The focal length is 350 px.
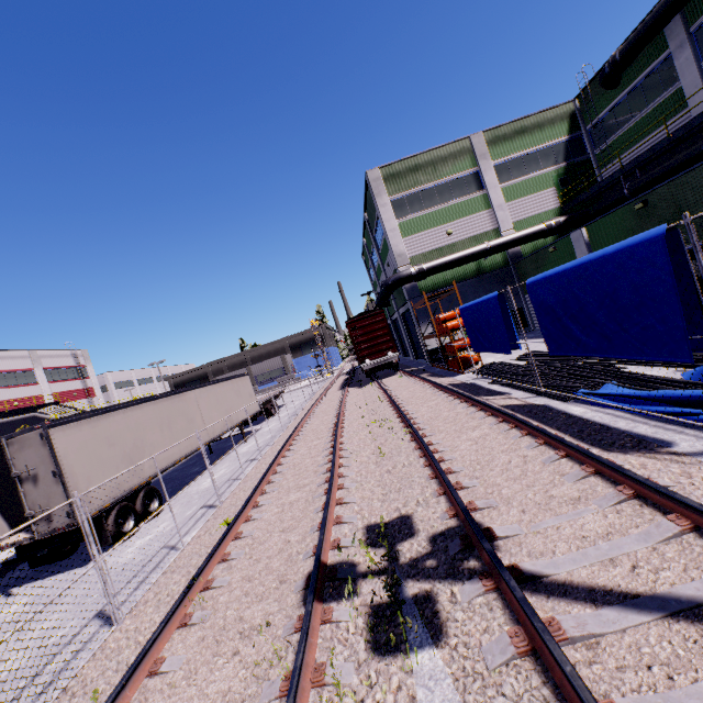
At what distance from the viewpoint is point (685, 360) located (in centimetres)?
501

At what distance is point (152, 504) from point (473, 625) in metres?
12.1

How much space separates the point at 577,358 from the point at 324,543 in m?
11.1

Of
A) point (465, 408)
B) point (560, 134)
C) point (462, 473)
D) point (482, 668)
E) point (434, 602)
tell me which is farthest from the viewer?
point (560, 134)

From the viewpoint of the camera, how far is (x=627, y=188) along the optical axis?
21.1 metres

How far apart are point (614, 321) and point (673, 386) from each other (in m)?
2.18

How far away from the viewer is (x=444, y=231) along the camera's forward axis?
26188 mm

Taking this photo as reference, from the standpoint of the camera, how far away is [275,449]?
45.9 ft

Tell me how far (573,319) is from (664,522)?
4.55 meters

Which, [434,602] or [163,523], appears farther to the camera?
[163,523]

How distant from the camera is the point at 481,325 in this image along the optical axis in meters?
12.5

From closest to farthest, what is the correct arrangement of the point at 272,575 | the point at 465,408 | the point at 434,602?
the point at 434,602 → the point at 272,575 → the point at 465,408

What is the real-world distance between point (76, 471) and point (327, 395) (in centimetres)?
1820

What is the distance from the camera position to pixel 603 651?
109 inches

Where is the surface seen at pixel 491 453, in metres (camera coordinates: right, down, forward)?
(2.74, 1.99, 6.87)

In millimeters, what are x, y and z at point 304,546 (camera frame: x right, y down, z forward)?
(-755, 3155, 5688)

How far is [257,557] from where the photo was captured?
5.87 meters

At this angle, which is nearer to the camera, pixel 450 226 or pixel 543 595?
pixel 543 595

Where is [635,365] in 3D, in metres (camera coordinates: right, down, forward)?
(7.86, 0.38, 9.73)

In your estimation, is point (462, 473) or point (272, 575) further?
point (462, 473)

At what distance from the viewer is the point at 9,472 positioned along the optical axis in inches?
410

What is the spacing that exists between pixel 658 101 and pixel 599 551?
91.2 feet

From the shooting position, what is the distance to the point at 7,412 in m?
34.1
